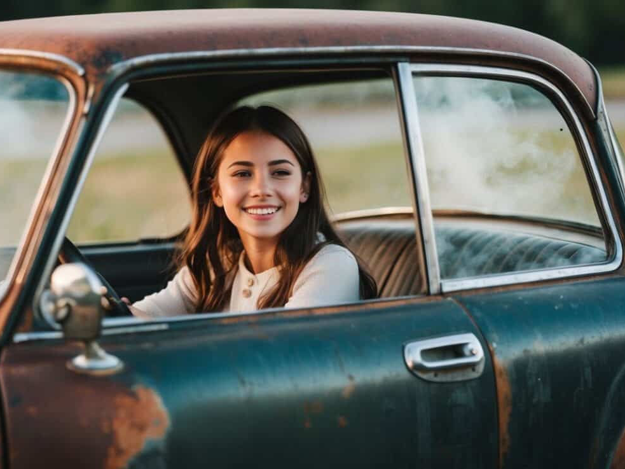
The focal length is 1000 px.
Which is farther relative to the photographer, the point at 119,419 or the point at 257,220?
the point at 257,220

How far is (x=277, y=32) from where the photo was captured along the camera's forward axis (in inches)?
93.5

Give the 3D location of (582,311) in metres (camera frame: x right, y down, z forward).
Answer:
(0.70, 0.20, 2.61)

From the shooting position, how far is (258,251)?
9.82 feet

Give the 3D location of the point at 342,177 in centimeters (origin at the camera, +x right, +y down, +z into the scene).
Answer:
(40, -77, 1357)

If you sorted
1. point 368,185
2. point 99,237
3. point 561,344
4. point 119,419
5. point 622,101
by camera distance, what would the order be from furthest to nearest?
point 622,101 → point 368,185 → point 99,237 → point 561,344 → point 119,419

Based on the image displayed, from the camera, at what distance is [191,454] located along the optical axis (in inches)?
80.4

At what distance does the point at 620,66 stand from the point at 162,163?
4271 centimetres

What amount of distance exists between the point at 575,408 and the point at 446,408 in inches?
15.4

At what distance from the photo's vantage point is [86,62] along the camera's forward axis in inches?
84.5

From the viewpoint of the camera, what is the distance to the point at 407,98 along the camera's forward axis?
2.54 meters

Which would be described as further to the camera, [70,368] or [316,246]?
[316,246]

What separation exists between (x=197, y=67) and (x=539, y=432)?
1.21m

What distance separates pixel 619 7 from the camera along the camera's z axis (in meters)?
47.2

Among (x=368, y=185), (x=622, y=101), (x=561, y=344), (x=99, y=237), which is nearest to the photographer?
(x=561, y=344)

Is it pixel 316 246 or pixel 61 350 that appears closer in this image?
pixel 61 350

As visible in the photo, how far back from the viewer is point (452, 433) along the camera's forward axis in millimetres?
2350

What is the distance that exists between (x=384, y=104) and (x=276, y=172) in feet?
2.90

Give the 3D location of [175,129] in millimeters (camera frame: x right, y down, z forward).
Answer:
(-578, -444, 4209)

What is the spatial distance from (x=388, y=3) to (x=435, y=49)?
44.0 metres

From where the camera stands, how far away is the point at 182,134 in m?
4.21

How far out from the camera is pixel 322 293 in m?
2.73

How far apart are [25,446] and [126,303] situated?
936mm
